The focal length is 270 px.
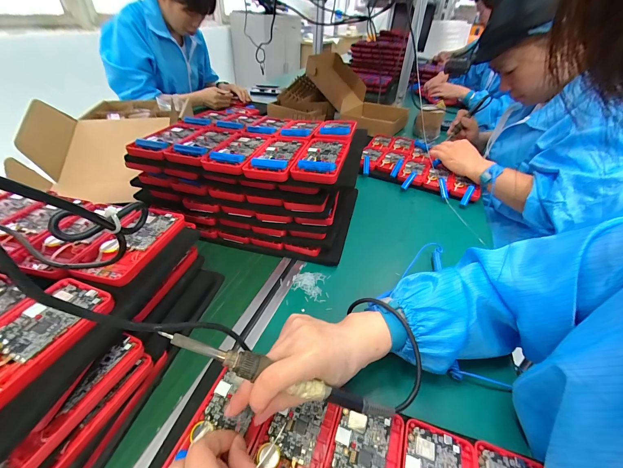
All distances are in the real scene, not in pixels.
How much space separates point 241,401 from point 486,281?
28.6cm

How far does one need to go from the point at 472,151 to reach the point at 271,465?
0.72 meters

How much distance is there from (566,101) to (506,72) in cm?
13.3

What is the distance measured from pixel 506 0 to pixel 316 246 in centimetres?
63.6

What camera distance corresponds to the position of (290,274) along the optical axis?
0.43 metres

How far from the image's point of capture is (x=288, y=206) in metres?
0.41

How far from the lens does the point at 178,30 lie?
3.515ft

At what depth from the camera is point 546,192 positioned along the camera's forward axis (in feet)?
1.73

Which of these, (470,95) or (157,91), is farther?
(470,95)

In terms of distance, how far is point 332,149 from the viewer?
42.1 cm

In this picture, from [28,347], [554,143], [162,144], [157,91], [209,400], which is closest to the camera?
[28,347]

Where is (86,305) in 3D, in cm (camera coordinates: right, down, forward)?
(-20.6, 6.5, 24.9)

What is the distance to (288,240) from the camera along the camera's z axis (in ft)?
1.48

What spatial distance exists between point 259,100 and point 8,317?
1.30 m

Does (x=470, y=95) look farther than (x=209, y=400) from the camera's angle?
Yes

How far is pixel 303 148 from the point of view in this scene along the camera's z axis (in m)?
0.42

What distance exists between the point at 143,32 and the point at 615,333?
1398mm

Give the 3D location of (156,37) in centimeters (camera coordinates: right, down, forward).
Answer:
(-57.6, -72.9, 101.1)

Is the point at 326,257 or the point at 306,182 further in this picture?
the point at 326,257

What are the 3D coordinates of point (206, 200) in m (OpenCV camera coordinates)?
(-0.172, -0.055, 0.448)

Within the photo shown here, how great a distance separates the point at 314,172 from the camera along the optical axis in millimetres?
366

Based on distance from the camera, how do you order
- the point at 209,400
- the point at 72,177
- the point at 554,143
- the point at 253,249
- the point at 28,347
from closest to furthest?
the point at 28,347
the point at 209,400
the point at 253,249
the point at 554,143
the point at 72,177

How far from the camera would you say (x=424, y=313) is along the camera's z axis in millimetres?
291
